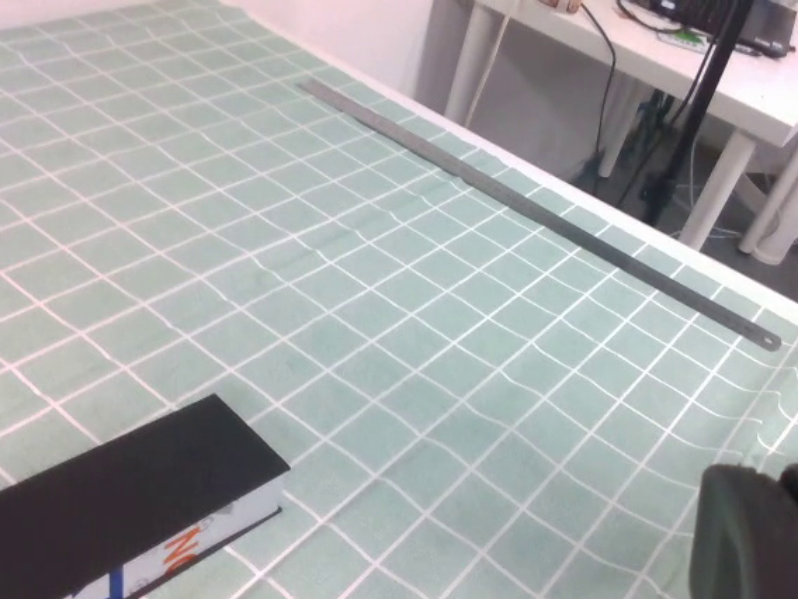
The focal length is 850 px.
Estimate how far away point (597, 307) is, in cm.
64.0
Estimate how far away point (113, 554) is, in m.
0.373
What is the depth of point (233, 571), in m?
0.415
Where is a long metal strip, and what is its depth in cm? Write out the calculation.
Location: (534, 211)
Edge pixels: (305, 82), (779, 348)
Apparent size = sqrt((779 - 305)^2 + (348 - 82)^2) = 544 px
Real size ≈ 48.9 cm
Depth = focal length * real size / apparent size = 850 * 48.9 / 544 = 76.4 cm
